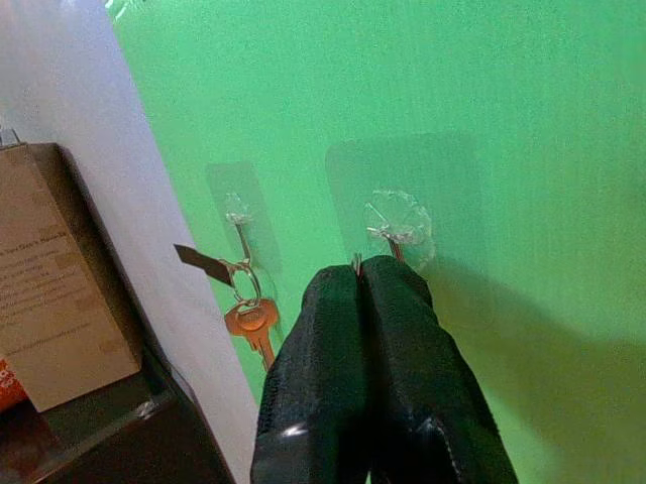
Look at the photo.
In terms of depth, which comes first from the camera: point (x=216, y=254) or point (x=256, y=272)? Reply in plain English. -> Comparing point (x=216, y=254) with point (x=256, y=272), the nearer to the camera is point (x=256, y=272).
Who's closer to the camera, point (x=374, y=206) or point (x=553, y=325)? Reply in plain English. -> For point (x=374, y=206) versus point (x=553, y=325), closer to the camera is point (x=553, y=325).
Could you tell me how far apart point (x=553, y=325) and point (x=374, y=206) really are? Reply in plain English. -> As the crow flies, point (x=553, y=325) to point (x=374, y=206) is 5.4 centimetres.
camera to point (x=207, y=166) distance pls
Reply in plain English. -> The camera is separated from point (x=207, y=166) by 20.8 centimetres.
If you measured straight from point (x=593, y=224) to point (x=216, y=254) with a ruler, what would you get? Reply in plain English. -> In the real scene, point (x=593, y=224) and point (x=216, y=254) are separated by 21.2 centimetres, point to point.
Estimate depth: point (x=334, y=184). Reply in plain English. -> Measured from the camera, point (x=334, y=184) is 12.9 centimetres away.
